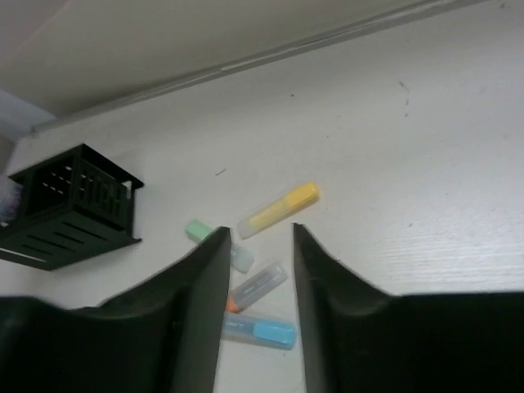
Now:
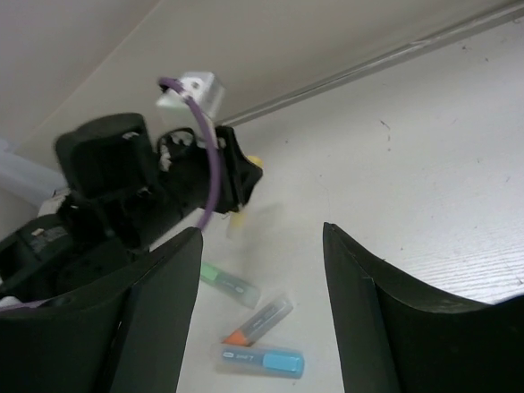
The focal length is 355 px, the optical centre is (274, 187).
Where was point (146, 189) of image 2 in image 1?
moved
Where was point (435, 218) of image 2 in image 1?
[450, 196]
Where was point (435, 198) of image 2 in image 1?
[452, 174]
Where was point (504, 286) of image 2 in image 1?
[517, 275]
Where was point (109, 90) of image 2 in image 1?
[95, 18]
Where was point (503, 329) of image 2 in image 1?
on the gripper
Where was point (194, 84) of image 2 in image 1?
moved
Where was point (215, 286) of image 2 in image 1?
hidden
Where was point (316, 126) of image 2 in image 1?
[326, 81]
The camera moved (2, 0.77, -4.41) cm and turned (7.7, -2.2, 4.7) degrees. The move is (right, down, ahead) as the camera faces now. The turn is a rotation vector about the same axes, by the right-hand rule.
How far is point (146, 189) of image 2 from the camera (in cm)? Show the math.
Same point in image 1: it moved, so can't triangulate
Depth: about 30.4 cm
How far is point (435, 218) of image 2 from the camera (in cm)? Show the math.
Same point in image 1: (450, 196)
Lens distortion: small
Corrected for the turn = (450, 196) rotated by (-7.7, 2.2, -4.7) degrees = (471, 229)
Shift in x = 471 - 435 = 36 px
Pixels from centre = 471 - 274 = 197 px
Depth = (focal length * move right - pixels from centre * move ahead) / shift = (355 * 2 - 197 * (-4.41)) / 36 = (710 - (-868.77)) / 36 = 1578.77 / 36 = 43.9 cm
